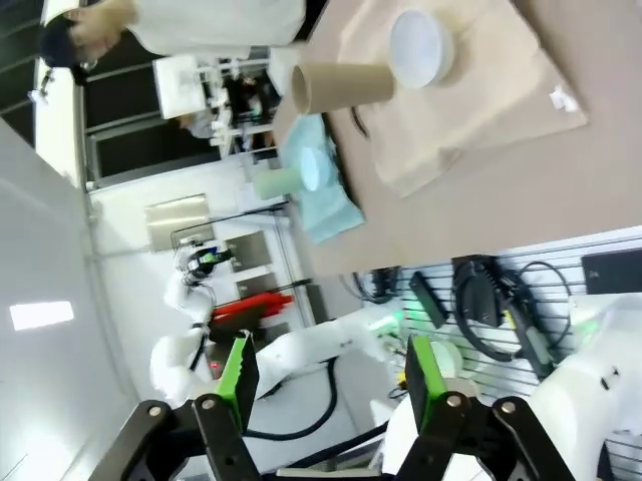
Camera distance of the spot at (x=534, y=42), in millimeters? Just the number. 290
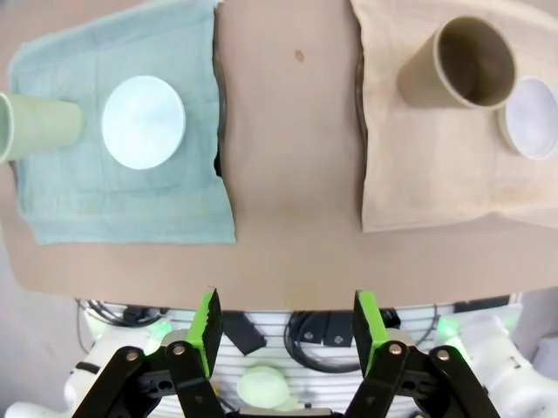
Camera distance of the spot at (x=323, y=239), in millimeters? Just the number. 427
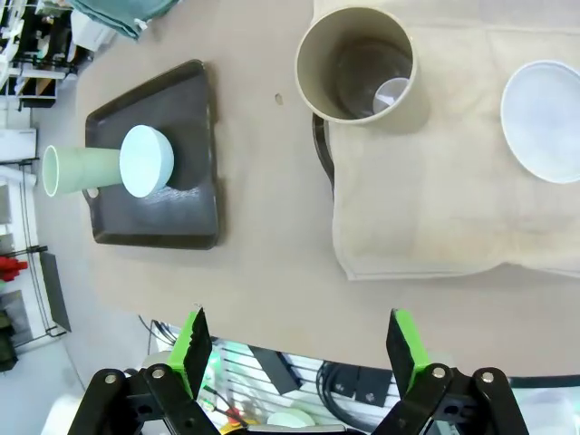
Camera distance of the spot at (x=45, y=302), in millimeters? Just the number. 3044
